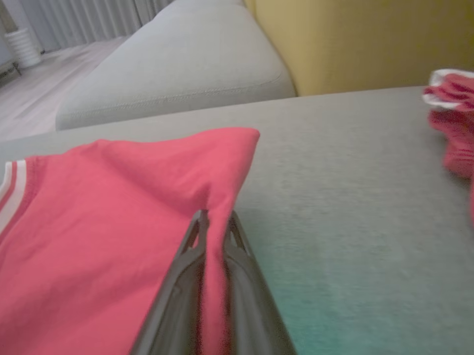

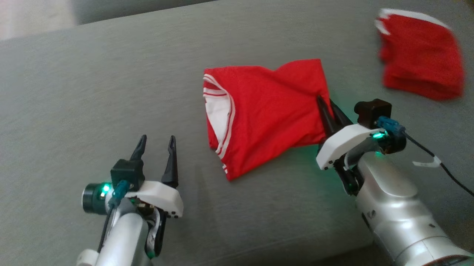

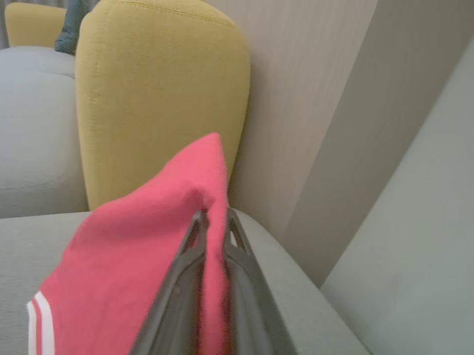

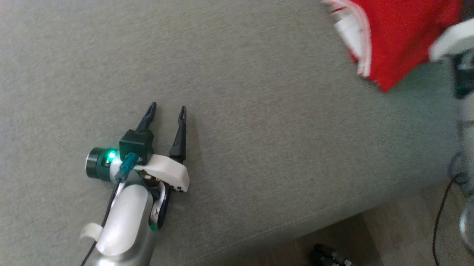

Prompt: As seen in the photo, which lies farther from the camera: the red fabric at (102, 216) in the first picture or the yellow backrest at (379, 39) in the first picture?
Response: yellow backrest

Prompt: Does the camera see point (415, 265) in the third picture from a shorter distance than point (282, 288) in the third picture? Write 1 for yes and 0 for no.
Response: 0

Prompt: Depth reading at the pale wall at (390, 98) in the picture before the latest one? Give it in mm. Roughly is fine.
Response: 372

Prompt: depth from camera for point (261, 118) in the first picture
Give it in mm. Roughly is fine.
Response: 294

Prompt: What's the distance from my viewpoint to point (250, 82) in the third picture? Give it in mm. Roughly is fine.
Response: 511

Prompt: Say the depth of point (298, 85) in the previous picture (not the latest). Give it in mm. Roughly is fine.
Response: 407

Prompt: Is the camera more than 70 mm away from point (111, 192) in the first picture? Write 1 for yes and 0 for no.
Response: 1

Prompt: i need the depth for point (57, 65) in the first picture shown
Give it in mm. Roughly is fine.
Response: 2446

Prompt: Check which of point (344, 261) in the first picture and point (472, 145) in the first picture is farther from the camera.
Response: point (472, 145) in the first picture

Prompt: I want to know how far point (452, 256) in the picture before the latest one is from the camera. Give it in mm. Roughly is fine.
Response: 378

